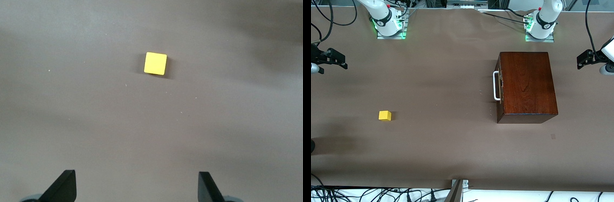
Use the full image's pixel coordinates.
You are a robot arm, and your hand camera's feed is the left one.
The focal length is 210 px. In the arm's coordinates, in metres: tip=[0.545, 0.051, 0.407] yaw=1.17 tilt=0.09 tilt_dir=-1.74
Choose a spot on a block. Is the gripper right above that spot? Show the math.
Block: pixel (155, 63)
Where the gripper would land: (161, 102)
Error right in the picture ≈ -0.011 m
Error up in the picture ≈ 0.102 m
Picture right, in the arm's axes = (cos(yaw), sin(yaw)) = (cos(1.17), sin(1.17)) = (0.390, 0.921)
Picture up, in the arm's axes = (-sin(yaw), cos(yaw)) = (-0.921, 0.390)
Move = error right × picture right + error up × picture up = -0.011 × (0.390, 0.921) + 0.102 × (-0.921, 0.390) = (-0.098, 0.030) m
Target = tip + move = (0.545, 0.051) + (-0.098, 0.030) = (0.447, 0.081) m
Distance to move = √((-0.098)² + 0.030²) = 0.102 m
Lined up (within 0.02 m)? 0.102 ≥ 0.02, so no
